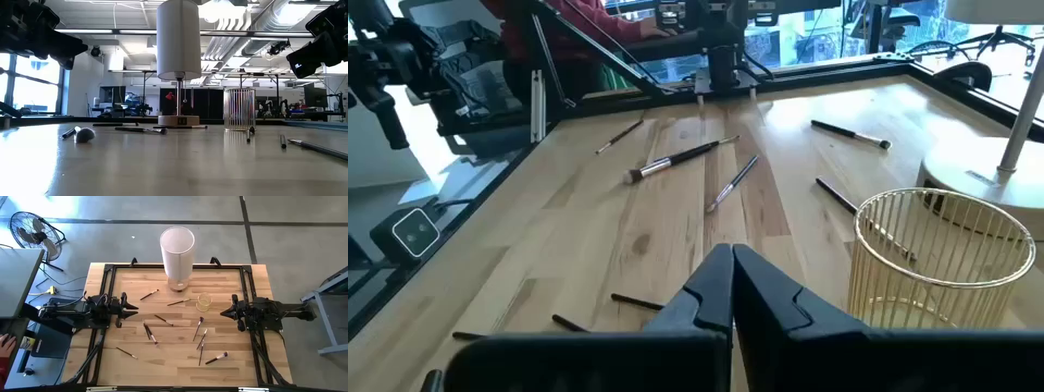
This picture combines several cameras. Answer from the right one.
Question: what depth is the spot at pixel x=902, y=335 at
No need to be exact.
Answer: Roughly 4 centimeters from the viewpoint.

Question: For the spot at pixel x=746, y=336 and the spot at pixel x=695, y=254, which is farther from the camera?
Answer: That's the spot at pixel x=695, y=254.

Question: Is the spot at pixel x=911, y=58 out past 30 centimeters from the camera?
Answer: yes

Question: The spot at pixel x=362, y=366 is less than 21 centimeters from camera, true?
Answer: no

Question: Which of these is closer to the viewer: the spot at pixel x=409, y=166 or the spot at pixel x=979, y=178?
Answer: The spot at pixel x=979, y=178, I think.

